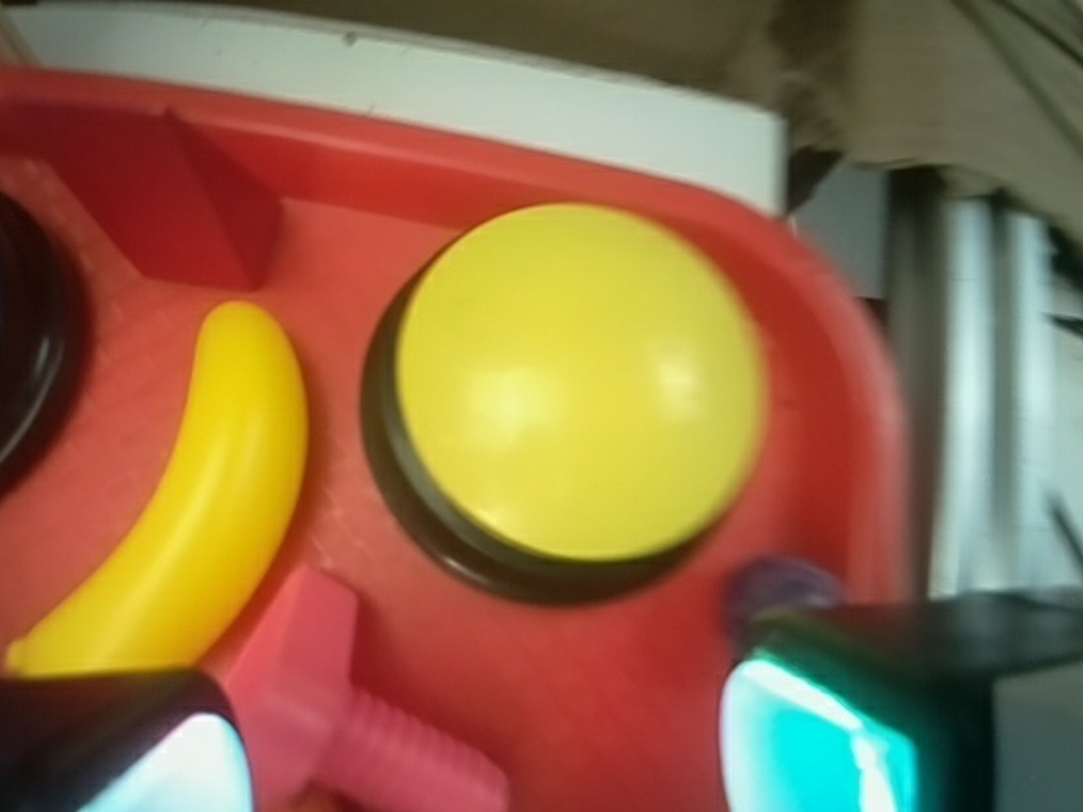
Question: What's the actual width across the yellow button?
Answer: Approximately 72 millimeters.

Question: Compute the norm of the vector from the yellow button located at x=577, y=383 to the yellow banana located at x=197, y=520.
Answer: Approximately 75 millimeters.

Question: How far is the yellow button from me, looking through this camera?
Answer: Approximately 116 millimeters.

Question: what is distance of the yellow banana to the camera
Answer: Approximately 120 millimeters.

